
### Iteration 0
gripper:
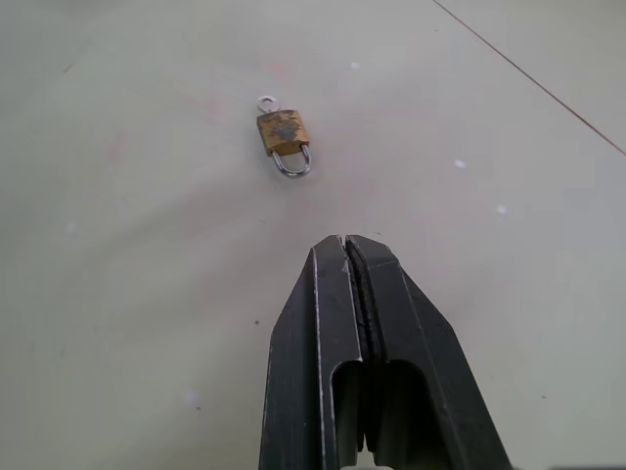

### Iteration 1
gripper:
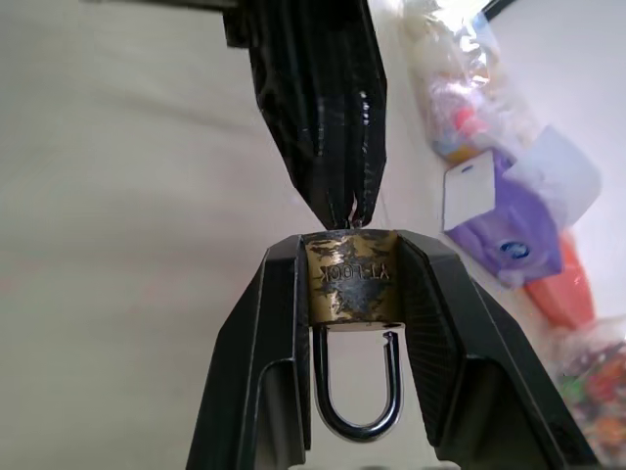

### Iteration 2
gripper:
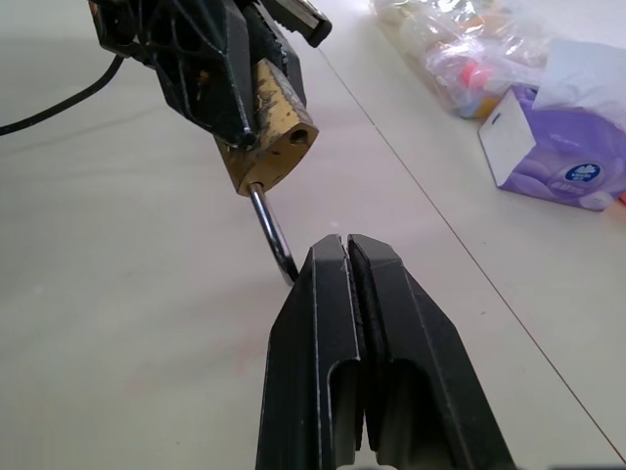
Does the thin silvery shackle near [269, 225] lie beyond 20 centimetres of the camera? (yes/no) no
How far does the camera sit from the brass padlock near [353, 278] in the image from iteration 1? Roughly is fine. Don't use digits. nine centimetres
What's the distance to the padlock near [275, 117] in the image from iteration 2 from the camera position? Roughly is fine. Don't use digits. ten centimetres
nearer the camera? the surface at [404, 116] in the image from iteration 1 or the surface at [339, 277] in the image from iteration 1 the surface at [339, 277] in the image from iteration 1
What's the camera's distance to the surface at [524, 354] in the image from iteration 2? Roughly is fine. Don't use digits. twenty-five centimetres
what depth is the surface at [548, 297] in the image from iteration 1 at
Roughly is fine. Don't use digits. forty-two centimetres
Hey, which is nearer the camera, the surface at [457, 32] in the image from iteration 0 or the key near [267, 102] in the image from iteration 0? the key near [267, 102] in the image from iteration 0
